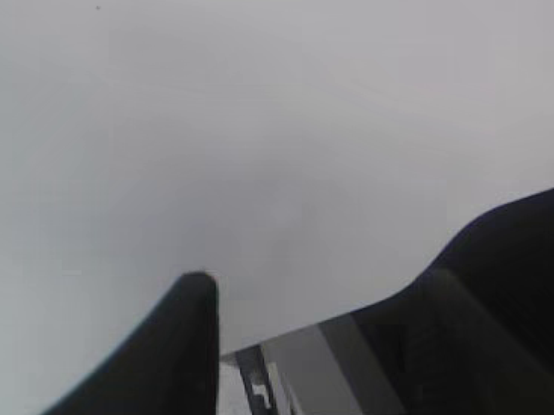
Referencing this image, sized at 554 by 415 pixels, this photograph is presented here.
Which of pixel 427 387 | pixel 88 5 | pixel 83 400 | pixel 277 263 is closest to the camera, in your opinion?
pixel 83 400

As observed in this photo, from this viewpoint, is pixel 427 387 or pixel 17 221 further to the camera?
pixel 17 221

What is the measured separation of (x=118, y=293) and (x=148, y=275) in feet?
0.046

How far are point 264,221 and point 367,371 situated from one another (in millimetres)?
430

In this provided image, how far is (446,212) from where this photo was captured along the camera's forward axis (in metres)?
0.324

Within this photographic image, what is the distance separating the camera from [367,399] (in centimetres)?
67.8

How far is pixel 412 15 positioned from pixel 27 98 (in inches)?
6.19

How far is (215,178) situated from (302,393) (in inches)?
21.93

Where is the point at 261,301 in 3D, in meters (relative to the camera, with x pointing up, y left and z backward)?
(-0.039, 0.006, -0.322)

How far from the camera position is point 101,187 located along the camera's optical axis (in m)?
0.300

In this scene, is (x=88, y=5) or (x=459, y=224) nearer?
(x=88, y=5)

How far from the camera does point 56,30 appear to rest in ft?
0.928

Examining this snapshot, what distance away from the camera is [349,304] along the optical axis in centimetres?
32.9

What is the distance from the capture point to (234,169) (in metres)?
0.306

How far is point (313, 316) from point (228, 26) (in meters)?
0.129

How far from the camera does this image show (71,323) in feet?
1.022

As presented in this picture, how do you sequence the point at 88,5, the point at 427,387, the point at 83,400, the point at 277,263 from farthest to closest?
1. the point at 277,263
2. the point at 88,5
3. the point at 427,387
4. the point at 83,400

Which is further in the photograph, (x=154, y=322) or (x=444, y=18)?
(x=444, y=18)

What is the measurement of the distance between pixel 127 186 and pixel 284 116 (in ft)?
0.227

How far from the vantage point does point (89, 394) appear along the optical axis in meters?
0.086

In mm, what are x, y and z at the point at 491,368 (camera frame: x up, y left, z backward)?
(-19, -25, -89)

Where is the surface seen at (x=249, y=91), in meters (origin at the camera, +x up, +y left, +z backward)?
(0.047, 0.011, -0.299)

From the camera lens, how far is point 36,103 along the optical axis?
28.9cm
